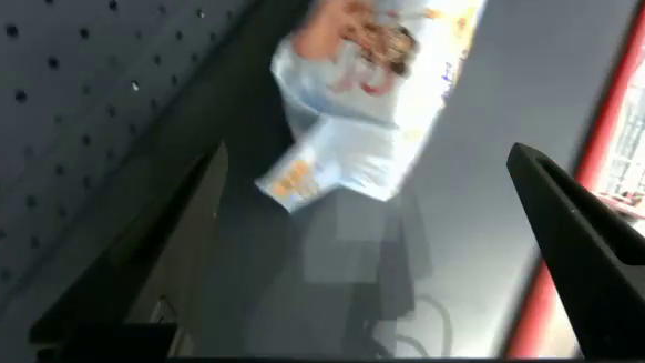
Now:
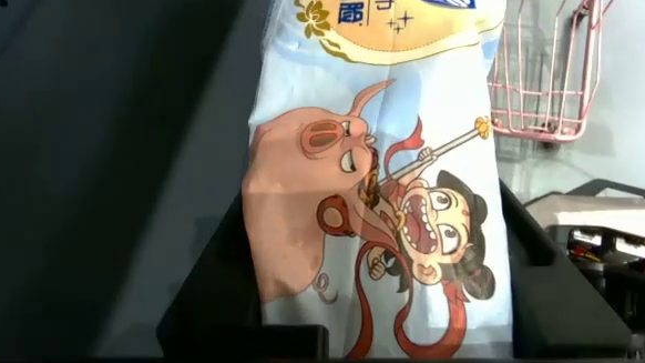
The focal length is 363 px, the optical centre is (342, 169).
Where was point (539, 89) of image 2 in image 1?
[630, 156]
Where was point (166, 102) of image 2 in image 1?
hidden
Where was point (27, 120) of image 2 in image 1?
[225, 112]
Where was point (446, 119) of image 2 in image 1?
moved
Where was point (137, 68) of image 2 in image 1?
hidden
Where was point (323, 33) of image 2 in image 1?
moved
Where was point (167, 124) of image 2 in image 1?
hidden
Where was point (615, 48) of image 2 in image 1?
out of view
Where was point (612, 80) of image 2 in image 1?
out of view
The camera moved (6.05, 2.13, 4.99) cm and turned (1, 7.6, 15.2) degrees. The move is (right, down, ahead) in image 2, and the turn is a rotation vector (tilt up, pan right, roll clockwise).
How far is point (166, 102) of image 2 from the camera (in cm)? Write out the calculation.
Same point in image 1: hidden, so can't triangulate
Estimated depth ~ 22.4 cm
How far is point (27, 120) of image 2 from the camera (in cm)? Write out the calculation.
Same point in image 1: (225, 112)
Lens distortion: small
Corrected for the turn = (225, 112) rotated by (-1, -7.6, -15.2) degrees = (159, 156)
Disparity in x = 159 - 27 = 132 px
Pixels from centre = 159 - 342 = -183 px
Depth = (focal length * move right - pixels from centre * move ahead) / disparity = (363 * 6.05 - (-183) * 4.99) / 132 = (2196.15 - (-913.17)) / 132 = 3109.32 / 132 = 23.6 cm
